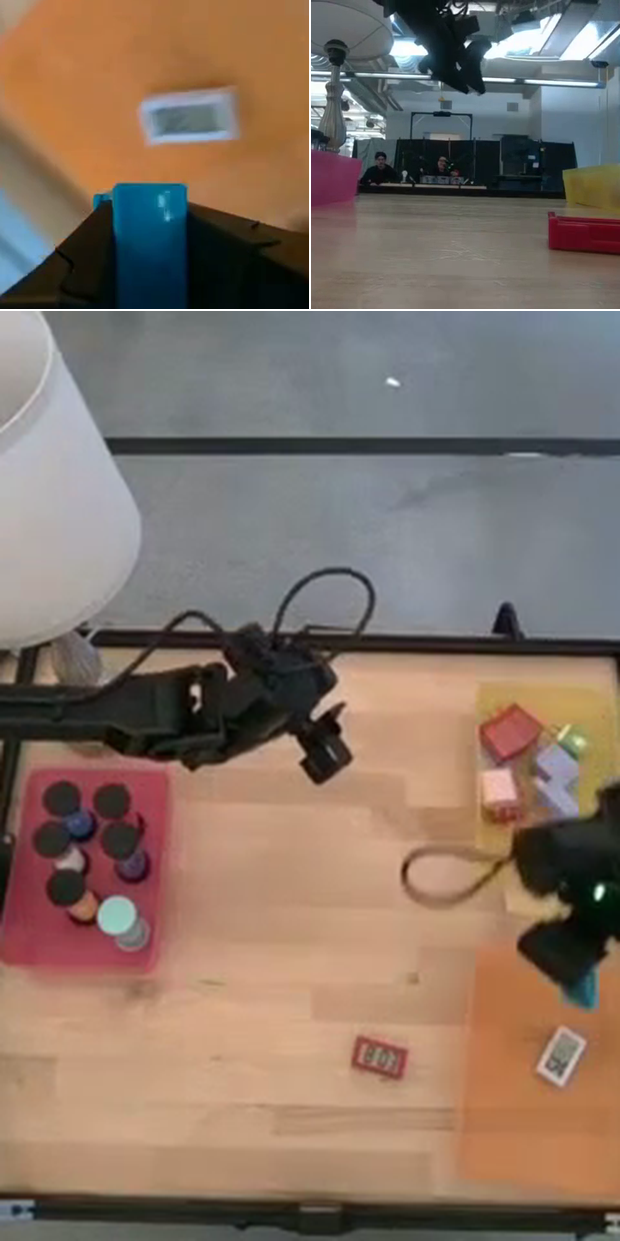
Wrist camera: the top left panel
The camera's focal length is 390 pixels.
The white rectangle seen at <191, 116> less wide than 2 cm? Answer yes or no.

no

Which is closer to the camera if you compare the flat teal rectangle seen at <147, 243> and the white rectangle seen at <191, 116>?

the flat teal rectangle

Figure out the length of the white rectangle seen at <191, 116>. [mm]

67 mm

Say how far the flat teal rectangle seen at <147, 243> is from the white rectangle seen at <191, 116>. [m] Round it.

0.20 m

